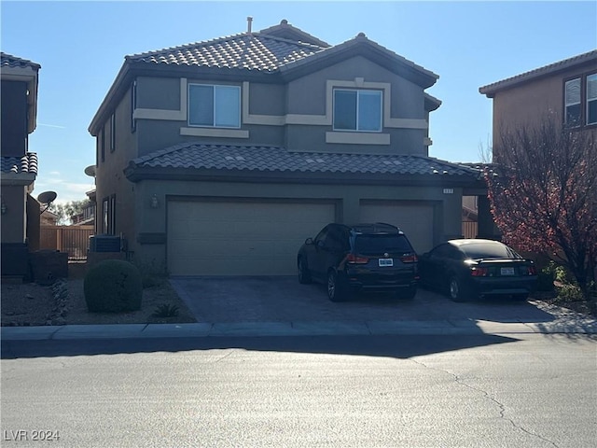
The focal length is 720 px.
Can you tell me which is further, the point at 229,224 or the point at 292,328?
the point at 229,224

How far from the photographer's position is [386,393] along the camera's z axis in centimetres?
881

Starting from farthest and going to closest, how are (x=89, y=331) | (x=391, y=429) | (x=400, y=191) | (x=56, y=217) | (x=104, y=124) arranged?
(x=56, y=217)
(x=104, y=124)
(x=400, y=191)
(x=89, y=331)
(x=391, y=429)

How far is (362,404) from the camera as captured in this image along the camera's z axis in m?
8.20

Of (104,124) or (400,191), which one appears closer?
(400,191)

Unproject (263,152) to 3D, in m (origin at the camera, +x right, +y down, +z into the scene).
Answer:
(-1.07, -2.18, 22.11)

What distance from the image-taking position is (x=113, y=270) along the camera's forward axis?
15344 millimetres

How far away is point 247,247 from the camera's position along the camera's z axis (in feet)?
68.1

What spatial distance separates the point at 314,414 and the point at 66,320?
8441 mm

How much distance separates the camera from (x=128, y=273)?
15.4 meters

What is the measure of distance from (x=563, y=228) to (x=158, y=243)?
10.5 metres

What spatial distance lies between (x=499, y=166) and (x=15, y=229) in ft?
43.3

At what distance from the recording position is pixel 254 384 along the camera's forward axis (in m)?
9.36

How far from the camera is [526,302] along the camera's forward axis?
17469 mm

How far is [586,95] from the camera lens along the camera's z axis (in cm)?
2416

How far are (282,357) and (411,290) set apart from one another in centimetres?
618

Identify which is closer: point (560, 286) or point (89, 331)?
point (89, 331)

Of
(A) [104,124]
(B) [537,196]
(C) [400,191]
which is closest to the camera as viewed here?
(B) [537,196]

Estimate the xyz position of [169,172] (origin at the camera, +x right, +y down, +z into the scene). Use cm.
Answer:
(-352, -141, 1970)

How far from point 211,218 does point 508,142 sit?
8350mm

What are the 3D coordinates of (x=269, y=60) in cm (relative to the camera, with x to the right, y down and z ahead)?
(-96, -537, 2377)

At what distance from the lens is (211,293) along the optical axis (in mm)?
17766

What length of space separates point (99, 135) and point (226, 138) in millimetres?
14915
